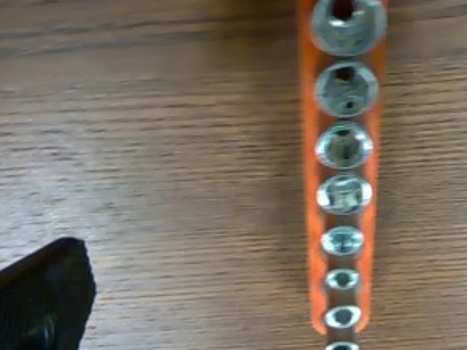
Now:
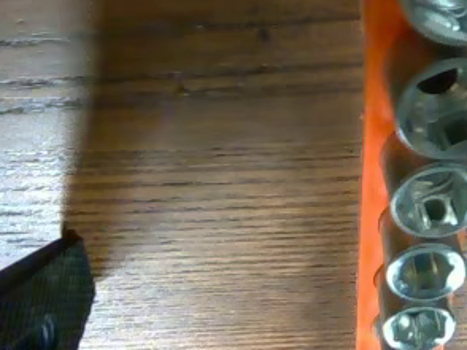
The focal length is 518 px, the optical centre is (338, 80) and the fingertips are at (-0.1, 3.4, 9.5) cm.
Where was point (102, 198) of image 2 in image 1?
[120, 117]
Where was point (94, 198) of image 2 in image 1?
[114, 117]
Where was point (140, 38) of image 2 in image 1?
out of view
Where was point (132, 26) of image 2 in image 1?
out of view
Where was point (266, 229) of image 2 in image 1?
[242, 143]
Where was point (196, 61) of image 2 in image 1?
[189, 10]
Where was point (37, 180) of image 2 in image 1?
[73, 104]
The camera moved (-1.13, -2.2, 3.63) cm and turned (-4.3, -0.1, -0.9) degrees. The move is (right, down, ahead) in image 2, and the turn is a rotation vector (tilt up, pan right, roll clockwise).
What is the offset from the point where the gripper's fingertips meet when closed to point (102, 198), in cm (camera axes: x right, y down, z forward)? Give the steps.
In image 1: (120, 117)
Lens distortion: small
With the camera's turn undone = (120, 117) rotated by (4.3, 0.1, 0.9) degrees = (121, 75)
Disparity in y = 75 - 198 = -123 px
Pixels from centre = 75 - 80 = -5 px
Depth = (focal length · move down - pixels from centre · move ahead) / disparity = (518 · (-2.2) - (-5) · 3.63) / (-123) = (-1139.6 - (-18.15)) / (-123) = -1121.45 / (-123) = 9.1 cm
Right of the camera = (x - centre x) · depth / focal length = (102 - 338) · 9.1 / 518 = -4.1 cm
Down from the camera = (y - centre y) · depth / focal length = (198 - 80) · 9.1 / 518 = 2.1 cm
From the fingertips = (right, down, depth) - fingertips = (-4.1, 2.1, 9.1) - (-0.1, 3.4, 9.5) = (-4.0, -1.3, -0.4) cm
If I closed now, would that point be between the fingertips? maybe
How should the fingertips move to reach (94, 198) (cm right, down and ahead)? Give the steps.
In image 1: (114, 117)
Lens distortion: small
With the camera's turn undone = (114, 117) rotated by (4.3, 0.1, 0.9) degrees = (115, 75)
Disparity in y = 75 - 198 = -123 px
Pixels from centre = 75 - 80 = -5 px
Depth = (focal length · move down - pixels from centre · move ahead) / disparity = (518 · (-2.2) - (-5) · 3.63) / (-123) = (-1139.6 - (-18.15)) / (-123) = -1121.45 / (-123) = 9.1 cm
Right of the camera = (x - centre x) · depth / focal length = (94 - 338) · 9.1 / 518 = -4.3 cm
Down from the camera = (y - centre y) · depth / focal length = (198 - 80) · 9.1 / 518 = 2.1 cm
From the fingertips = (right, down, depth) - fingertips = (-4.3, 2.1, 9.1) - (-0.1, 3.4, 9.5) = (-4.2, -1.3, -0.4) cm
If I closed now, would that point be between the fingertips? maybe
